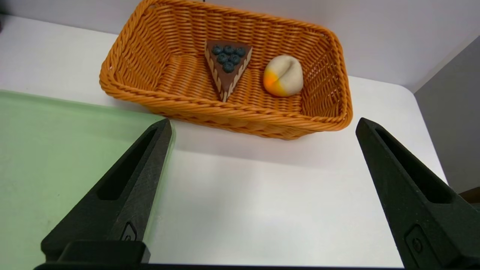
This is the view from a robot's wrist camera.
(1) Tell me how far into the scene the cake wedge at pixel (226, 66) sits, measured from the camera. Roughly is fine. Use a full sentence.
Solution: Along the camera's viewing axis, the cake wedge at pixel (226, 66) is 13in out.
(2) Measure the bun at pixel (284, 76) to the cake wedge at pixel (226, 66), straight line. Roughly is fine. Use a full sentence.
Solution: Going straight from the bun at pixel (284, 76) to the cake wedge at pixel (226, 66) covers 4in.
(3) Can you tell whether the bun at pixel (284, 76) is broader than 1in? Yes or no?
Solution: yes
(4) What's the distance to the bun at pixel (284, 76) from the camera position? Roughly is fine. Use a full sentence.
Solution: From where the picture was taken, the bun at pixel (284, 76) is about 14in away.
